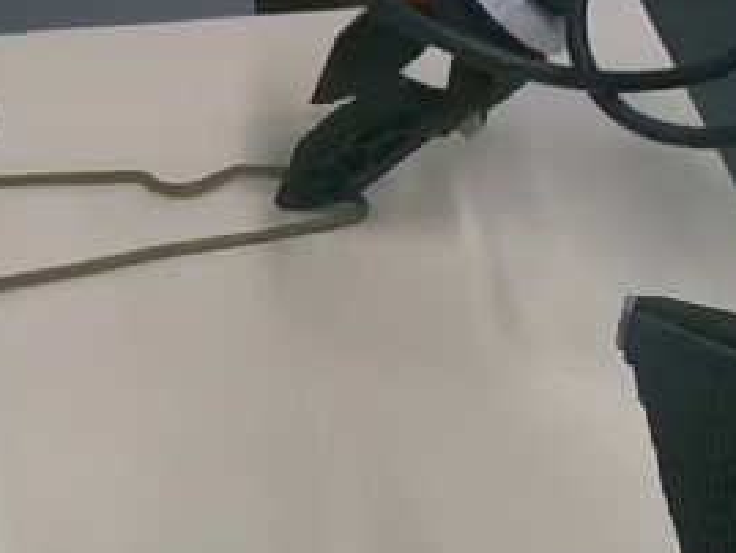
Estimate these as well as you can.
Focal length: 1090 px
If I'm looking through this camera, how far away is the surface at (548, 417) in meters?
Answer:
0.298
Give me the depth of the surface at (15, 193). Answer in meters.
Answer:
0.417
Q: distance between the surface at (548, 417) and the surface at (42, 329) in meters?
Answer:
0.159
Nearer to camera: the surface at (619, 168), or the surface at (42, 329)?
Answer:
surface at (42, 329)
